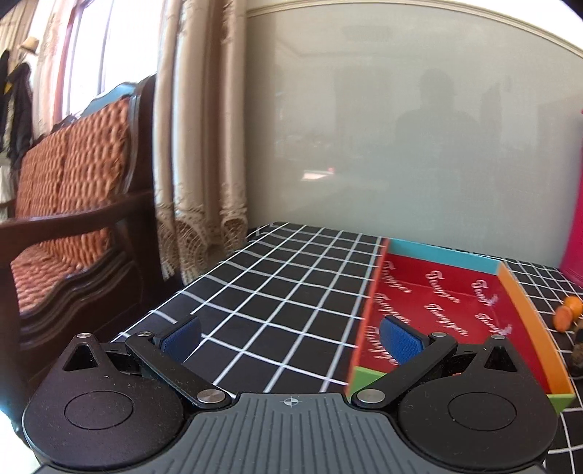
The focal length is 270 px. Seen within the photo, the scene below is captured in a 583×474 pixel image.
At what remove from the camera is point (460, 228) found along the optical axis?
496 millimetres

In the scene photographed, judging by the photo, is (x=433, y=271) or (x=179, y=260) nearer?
(x=433, y=271)

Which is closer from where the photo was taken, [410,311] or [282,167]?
[410,311]

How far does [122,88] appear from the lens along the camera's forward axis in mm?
617

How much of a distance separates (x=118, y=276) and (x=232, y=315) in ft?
1.571

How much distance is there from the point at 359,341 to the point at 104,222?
56.2cm

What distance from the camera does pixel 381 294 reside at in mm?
317

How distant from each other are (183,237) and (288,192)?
26.0 cm

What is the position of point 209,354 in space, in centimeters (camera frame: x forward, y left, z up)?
(21.9, 7.1, -9.0)

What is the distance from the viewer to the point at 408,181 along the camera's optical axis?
20.19 inches

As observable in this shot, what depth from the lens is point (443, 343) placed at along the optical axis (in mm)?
82

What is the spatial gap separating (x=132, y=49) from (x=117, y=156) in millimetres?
694

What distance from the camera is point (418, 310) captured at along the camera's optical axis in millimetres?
285

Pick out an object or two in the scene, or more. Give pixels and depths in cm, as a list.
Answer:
- orange cushion (73, 204): 66.8 cm
- box (448, 299): 30.3 cm

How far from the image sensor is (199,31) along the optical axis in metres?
0.412

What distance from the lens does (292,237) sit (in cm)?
50.6

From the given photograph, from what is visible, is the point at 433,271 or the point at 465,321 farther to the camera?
the point at 433,271

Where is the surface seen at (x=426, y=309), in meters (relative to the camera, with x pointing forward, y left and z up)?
(0.285, -0.157, -0.067)
